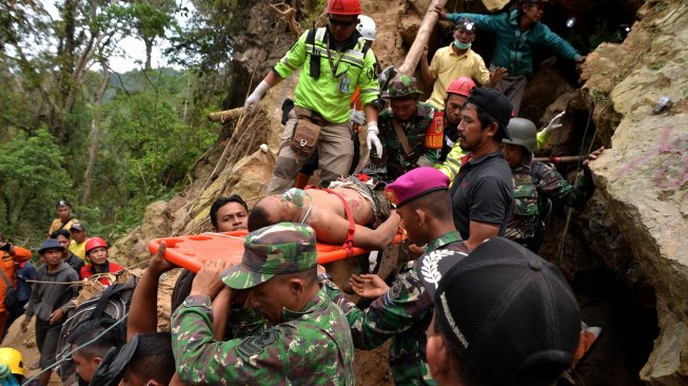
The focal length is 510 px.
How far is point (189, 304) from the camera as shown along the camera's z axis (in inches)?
82.0

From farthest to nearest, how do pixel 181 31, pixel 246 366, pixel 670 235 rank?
1. pixel 181 31
2. pixel 670 235
3. pixel 246 366

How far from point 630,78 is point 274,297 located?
397 centimetres

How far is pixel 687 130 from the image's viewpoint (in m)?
3.36

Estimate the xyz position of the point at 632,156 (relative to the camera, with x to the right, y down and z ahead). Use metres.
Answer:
(2.00, -0.25, 3.52)

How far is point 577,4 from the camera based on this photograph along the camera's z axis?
24.0ft

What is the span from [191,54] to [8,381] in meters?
11.4

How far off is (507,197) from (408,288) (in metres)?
1.24

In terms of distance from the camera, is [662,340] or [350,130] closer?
[662,340]

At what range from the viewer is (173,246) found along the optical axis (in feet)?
9.85

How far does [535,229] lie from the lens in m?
4.42

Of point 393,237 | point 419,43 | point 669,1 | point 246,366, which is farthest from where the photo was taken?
point 419,43

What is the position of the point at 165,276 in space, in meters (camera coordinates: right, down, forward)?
(-1.69, 0.80, 4.83)

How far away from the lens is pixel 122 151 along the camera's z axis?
73.2ft

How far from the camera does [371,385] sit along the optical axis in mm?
4496

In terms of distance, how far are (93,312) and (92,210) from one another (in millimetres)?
15241

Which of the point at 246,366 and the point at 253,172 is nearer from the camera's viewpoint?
the point at 246,366

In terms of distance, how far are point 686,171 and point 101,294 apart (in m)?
3.77

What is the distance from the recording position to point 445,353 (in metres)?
1.20

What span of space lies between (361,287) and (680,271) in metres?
1.68

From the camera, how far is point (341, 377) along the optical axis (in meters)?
2.01

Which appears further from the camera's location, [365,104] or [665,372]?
[365,104]

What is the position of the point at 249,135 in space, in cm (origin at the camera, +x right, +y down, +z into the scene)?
(-160, -97, 857)
